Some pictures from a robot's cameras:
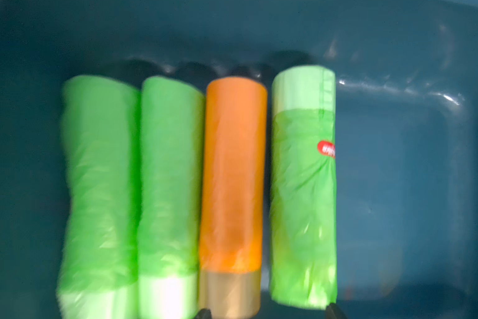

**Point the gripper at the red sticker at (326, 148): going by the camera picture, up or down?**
up

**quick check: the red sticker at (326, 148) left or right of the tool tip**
right

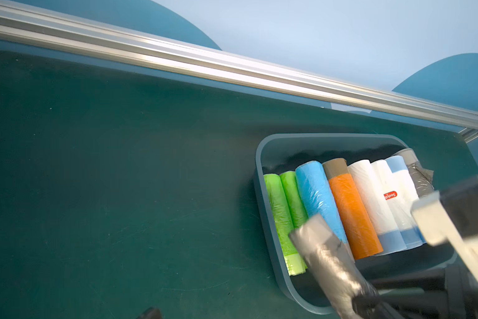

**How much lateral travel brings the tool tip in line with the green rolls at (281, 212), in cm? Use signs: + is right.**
2.6

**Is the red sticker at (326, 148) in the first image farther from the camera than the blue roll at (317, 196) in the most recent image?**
No.

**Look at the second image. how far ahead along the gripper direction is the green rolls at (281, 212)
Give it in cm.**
20.3

